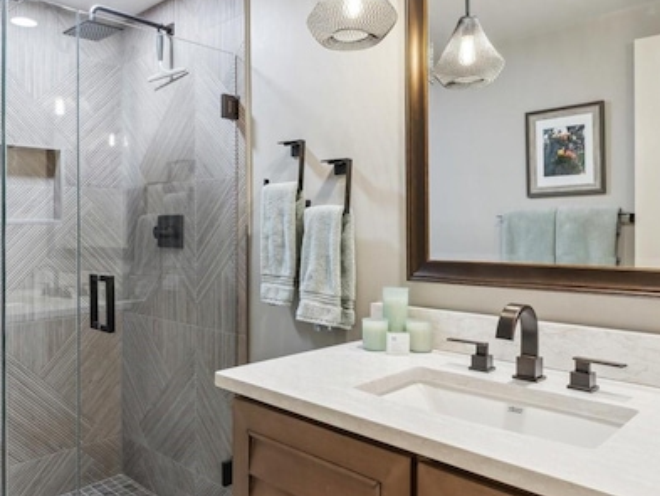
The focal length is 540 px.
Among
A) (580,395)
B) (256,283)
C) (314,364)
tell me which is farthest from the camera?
(256,283)

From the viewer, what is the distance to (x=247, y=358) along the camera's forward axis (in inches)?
88.8

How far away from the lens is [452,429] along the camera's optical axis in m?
0.99

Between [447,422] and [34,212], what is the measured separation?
153 centimetres

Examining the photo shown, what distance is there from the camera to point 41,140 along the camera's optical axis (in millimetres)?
1819

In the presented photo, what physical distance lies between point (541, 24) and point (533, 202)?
18.4 inches

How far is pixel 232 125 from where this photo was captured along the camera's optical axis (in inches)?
89.5

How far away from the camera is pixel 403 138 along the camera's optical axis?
1.76 metres

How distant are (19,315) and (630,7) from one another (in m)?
1.95

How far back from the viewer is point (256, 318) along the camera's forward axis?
2214mm

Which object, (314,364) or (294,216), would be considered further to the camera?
(294,216)

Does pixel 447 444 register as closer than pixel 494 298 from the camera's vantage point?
Yes

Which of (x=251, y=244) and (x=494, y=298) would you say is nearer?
(x=494, y=298)

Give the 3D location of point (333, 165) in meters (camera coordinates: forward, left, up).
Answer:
(1.92, 0.00, 0.29)

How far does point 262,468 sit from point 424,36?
4.32ft

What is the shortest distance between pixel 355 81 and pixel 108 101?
966 millimetres

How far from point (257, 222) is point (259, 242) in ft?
0.29

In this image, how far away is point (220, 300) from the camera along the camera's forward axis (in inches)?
89.6

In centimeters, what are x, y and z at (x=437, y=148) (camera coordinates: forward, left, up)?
(169, -31, 30)

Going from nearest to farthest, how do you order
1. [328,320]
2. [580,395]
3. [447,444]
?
[447,444]
[580,395]
[328,320]

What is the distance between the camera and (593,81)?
1.43 metres

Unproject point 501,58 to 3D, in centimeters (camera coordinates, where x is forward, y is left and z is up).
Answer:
(159, -47, 53)

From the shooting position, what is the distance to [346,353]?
1.60 meters
